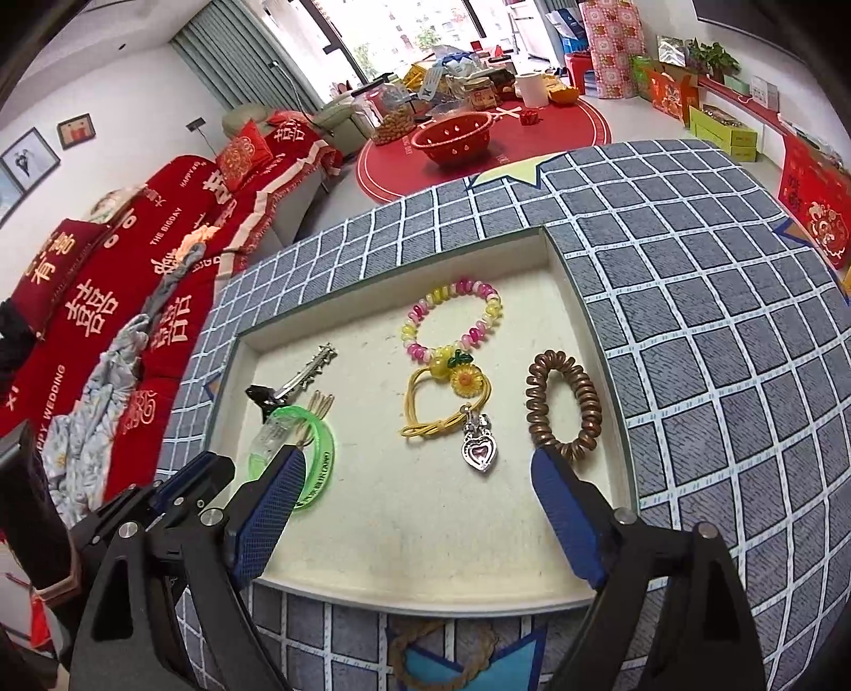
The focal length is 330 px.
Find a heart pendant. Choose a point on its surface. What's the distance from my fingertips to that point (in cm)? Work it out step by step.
Where the fingertips would meet: pixel (419, 453), depth ≈ 12.9 cm
Heart pendant: pixel (482, 455), depth ≈ 16.5 cm
Forward = object depth - fingertip depth = 16.5 - 12.9 = 3.6 cm
Right of the fingertips ≈ 3.3 cm
Down from the fingertips ≈ 1.2 cm
Total distance = √(forward² + right² + down²) = √(3.6² + 3.3² + 1.2²) = 5.0 cm
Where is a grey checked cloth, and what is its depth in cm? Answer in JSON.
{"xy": [692, 319], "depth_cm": 14.8}
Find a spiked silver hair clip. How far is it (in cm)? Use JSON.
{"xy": [311, 370], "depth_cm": 25.1}
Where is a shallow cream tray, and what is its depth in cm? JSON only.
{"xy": [426, 532], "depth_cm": 15.8}
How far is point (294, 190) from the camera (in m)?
1.47
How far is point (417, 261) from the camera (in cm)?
22.2
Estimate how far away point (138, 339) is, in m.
0.81
